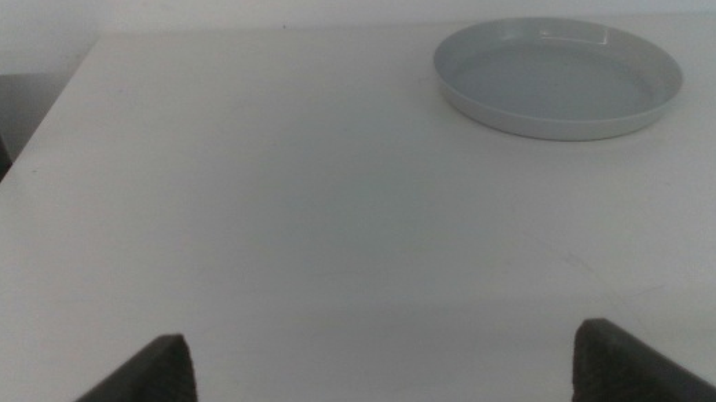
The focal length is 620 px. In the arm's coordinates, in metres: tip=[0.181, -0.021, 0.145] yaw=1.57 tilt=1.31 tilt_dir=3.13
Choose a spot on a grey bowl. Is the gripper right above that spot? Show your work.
Grey bowl: at (554, 79)
Spot straight below the gripper: below the picture
Gap right in the picture: about 0.149 m
Gap up in the picture: about 0.384 m
Picture right, in the arm's axes = (cos(yaw), sin(yaw)) = (cos(1.57), sin(1.57)) = (0.001, 1.000)
Picture up, in the arm's axes = (-sin(yaw), cos(yaw)) = (-1.000, 0.001)
Move = gap right * picture right + gap up * picture up = 0.149 * (0.001, 1.000) + 0.384 * (-1.000, 0.001) = (-0.384, 0.149) m
Goal = tip + move = (0.181, -0.021) + (-0.384, 0.149) = (-0.203, 0.128) m
Distance to move = sqrt((-0.384)^2 + 0.149^2) = 0.412 m
Lined up (within 0.02 m)? 0.412 >= 0.02, so no
